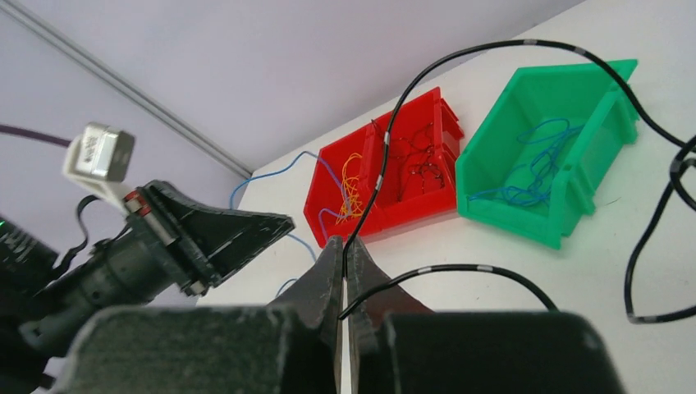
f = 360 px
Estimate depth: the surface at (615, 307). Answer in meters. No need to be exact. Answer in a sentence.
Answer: The surface at (615, 307) has a depth from the camera of 0.29 m.
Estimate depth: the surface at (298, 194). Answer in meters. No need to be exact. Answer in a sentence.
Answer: The surface at (298, 194) has a depth from the camera of 0.78 m.
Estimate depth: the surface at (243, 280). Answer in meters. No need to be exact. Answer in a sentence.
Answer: The surface at (243, 280) has a depth from the camera of 0.74 m.
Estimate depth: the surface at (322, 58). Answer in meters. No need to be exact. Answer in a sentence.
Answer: The surface at (322, 58) has a depth from the camera of 0.71 m.
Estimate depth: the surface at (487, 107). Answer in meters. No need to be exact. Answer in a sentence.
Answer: The surface at (487, 107) has a depth from the camera of 0.54 m.
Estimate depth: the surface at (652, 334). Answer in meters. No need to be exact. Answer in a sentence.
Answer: The surface at (652, 334) has a depth from the camera of 0.27 m.
